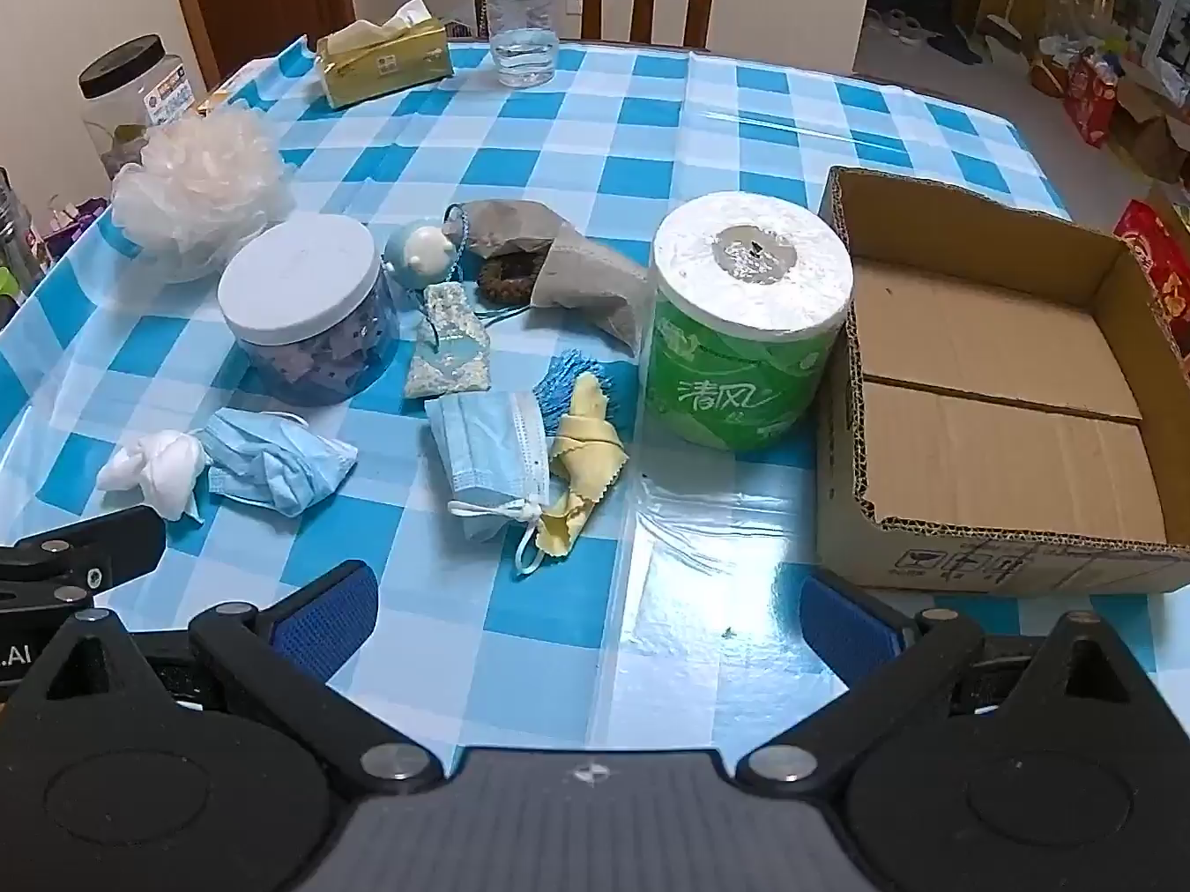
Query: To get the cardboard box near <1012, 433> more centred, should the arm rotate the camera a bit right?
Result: yes
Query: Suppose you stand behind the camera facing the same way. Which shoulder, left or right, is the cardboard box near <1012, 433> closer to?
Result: right
